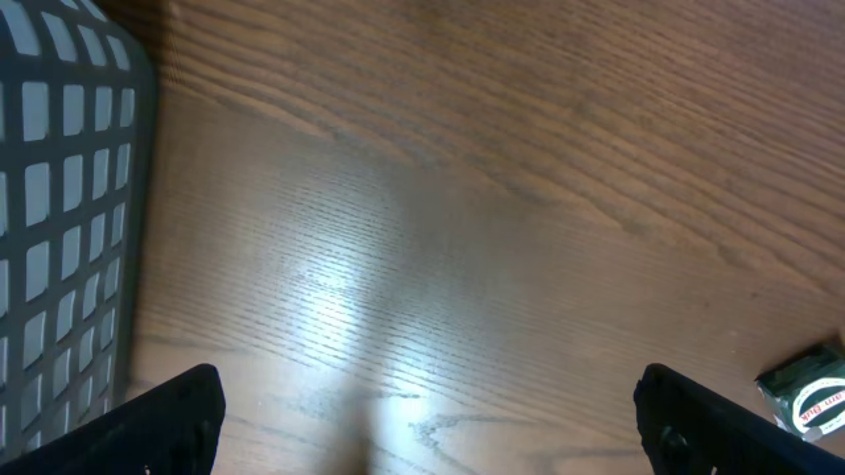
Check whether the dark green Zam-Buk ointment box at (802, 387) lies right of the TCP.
Yes.
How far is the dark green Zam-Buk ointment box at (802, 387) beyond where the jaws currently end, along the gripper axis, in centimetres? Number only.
18.4
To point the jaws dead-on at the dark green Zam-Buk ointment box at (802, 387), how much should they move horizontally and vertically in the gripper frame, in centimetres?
30.3 right, 18.6 down
